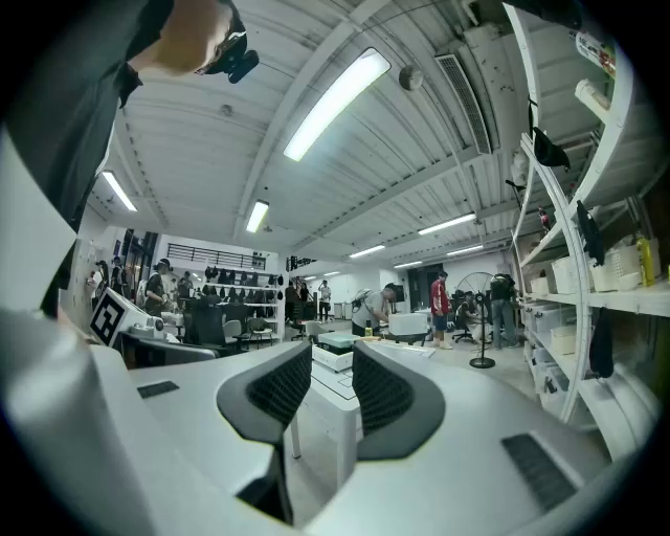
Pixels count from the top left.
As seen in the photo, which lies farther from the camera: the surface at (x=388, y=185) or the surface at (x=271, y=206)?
the surface at (x=271, y=206)
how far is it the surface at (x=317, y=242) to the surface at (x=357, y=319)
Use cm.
~273 cm
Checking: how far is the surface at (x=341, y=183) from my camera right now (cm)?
~235 cm
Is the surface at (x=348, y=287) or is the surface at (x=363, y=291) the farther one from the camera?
the surface at (x=348, y=287)
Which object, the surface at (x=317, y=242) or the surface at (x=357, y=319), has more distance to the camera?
the surface at (x=317, y=242)
